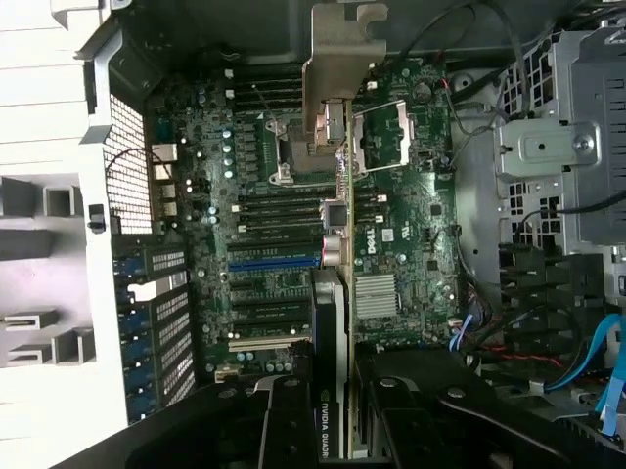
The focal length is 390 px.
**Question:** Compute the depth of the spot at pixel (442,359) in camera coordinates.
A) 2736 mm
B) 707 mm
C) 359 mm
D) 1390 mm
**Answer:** C

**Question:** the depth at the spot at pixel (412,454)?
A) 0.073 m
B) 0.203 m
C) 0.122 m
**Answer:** A

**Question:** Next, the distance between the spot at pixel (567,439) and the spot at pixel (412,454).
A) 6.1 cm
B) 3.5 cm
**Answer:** B

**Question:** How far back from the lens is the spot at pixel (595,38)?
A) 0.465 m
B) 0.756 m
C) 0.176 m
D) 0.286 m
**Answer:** D

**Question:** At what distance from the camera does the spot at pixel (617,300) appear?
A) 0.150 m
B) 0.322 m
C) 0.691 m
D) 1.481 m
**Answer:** B

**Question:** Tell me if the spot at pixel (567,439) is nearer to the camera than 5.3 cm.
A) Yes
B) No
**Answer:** B

